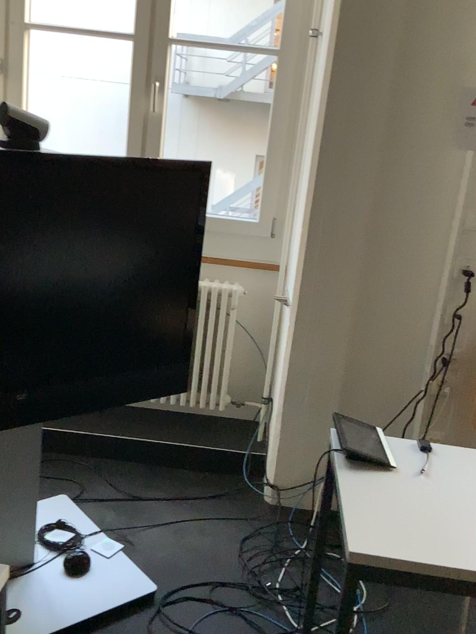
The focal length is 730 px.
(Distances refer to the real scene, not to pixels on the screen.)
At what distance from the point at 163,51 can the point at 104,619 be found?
2228 millimetres

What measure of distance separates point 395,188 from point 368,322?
0.52m

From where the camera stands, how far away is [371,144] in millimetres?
2634

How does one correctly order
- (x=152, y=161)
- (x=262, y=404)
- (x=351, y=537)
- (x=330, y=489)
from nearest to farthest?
(x=351, y=537)
(x=330, y=489)
(x=152, y=161)
(x=262, y=404)

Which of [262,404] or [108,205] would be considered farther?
[262,404]

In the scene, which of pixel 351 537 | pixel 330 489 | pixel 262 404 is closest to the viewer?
pixel 351 537

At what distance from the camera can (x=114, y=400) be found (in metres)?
2.43

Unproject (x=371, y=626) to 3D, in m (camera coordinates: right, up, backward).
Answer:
(0.43, -1.00, -2.40)

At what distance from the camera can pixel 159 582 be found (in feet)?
8.19

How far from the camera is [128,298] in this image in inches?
93.4

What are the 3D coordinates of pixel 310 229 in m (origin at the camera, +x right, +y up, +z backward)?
(0.27, 0.33, -2.73)

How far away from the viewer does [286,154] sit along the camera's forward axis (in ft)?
10.3

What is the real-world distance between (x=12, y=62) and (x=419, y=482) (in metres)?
2.44

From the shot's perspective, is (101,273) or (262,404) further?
(262,404)

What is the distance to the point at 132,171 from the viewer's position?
89.1 inches

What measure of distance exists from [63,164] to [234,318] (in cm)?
143

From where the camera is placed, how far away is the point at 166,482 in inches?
123

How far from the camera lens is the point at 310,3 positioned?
2.88 meters

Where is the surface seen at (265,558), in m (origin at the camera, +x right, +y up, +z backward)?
(0.10, -0.88, -2.69)

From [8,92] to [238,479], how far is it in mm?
1977

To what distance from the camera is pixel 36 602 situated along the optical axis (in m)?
2.26

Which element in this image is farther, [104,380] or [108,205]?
[104,380]

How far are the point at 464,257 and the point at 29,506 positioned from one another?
1.77 meters
